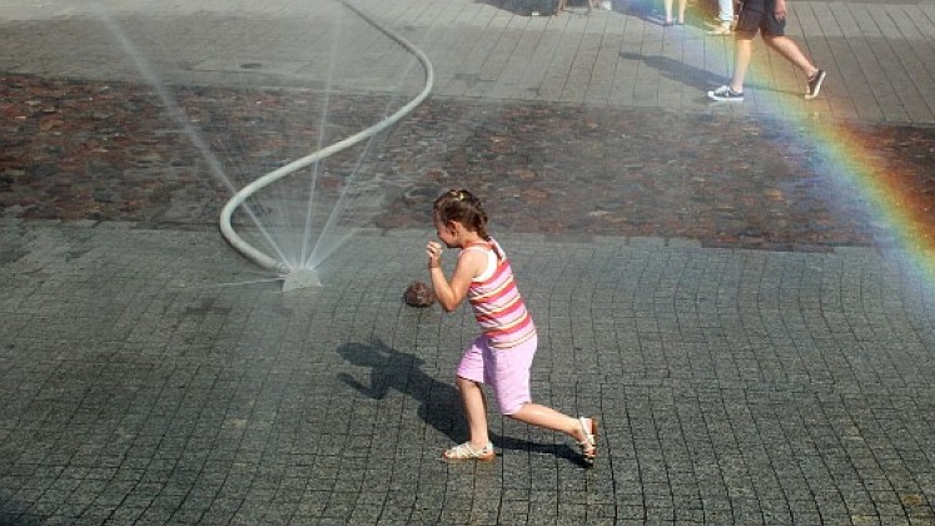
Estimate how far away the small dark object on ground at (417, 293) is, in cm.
711.3
